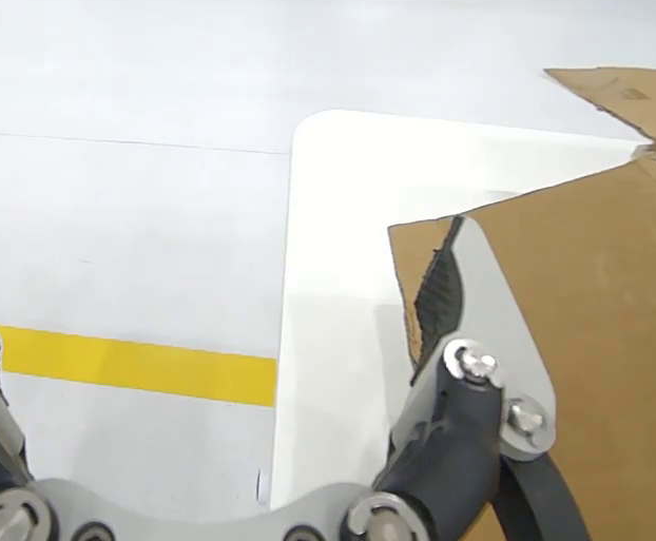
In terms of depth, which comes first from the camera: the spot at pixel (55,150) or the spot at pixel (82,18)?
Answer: The spot at pixel (55,150) sits closer.
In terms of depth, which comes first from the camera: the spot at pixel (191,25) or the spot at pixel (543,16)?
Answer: The spot at pixel (191,25) sits closer.
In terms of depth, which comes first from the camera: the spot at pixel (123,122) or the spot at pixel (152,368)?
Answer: The spot at pixel (152,368) sits closer.
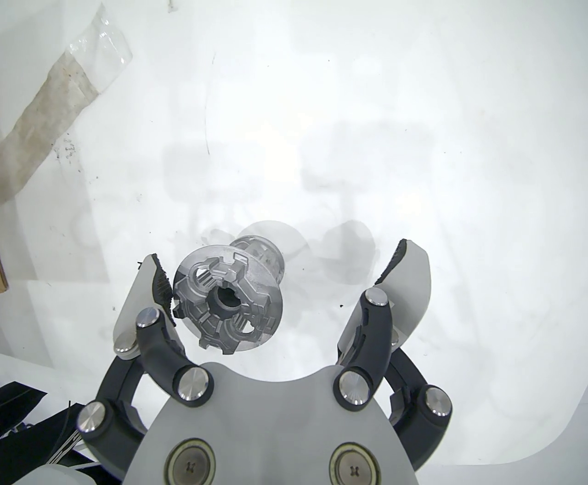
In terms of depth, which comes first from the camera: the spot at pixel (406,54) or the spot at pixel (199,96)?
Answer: The spot at pixel (406,54) sits closer.
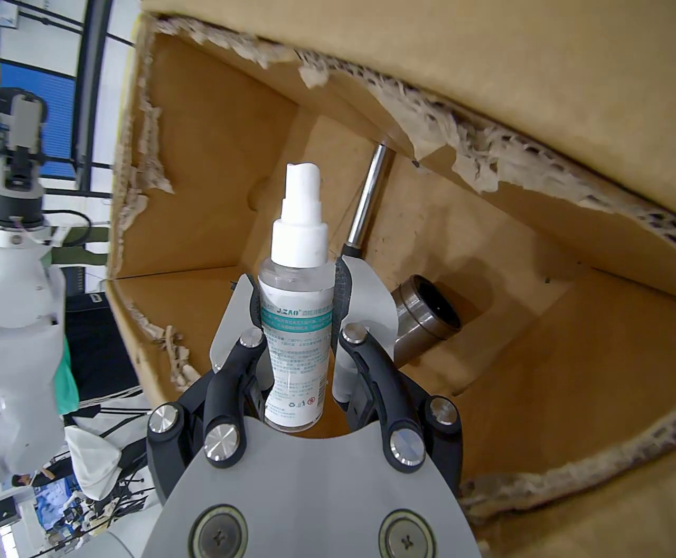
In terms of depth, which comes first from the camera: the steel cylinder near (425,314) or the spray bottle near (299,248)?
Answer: The spray bottle sits closer.
